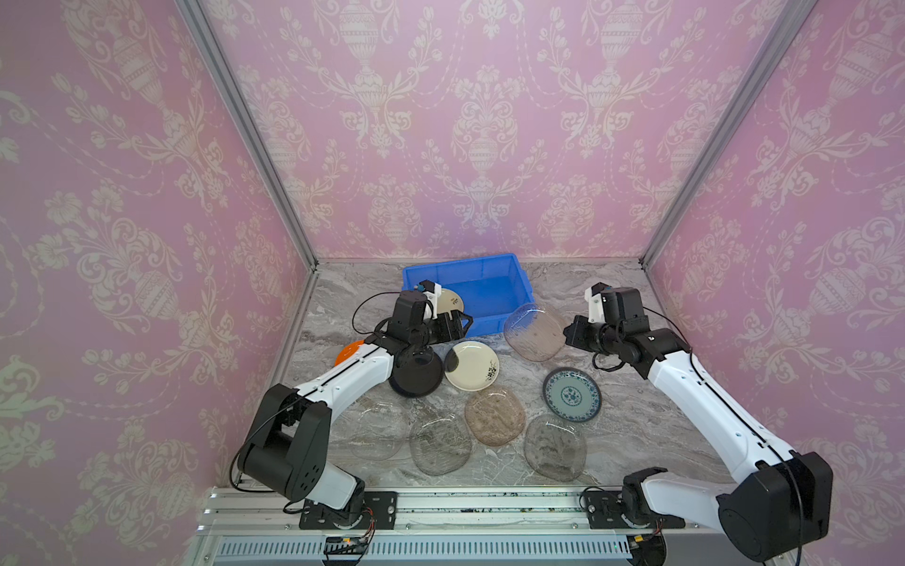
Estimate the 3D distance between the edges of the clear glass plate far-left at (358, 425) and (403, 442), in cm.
12.3
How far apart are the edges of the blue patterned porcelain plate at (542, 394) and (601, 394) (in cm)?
15.1
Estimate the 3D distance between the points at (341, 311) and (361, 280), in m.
0.135
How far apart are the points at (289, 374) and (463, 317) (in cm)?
53.2
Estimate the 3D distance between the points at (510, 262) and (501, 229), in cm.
12.1
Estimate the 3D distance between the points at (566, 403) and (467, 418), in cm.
26.1
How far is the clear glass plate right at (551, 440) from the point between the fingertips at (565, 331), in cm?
26.8
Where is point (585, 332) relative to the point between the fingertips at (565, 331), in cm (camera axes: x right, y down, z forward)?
1.0, -0.8, -10.7
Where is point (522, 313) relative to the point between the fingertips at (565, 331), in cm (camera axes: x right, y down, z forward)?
-9.5, -4.0, 3.9
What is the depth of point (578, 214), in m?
1.123
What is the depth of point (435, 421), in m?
0.879
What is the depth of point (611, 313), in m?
0.645
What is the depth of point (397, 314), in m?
0.685
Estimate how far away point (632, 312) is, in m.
0.617
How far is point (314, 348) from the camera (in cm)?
102.3
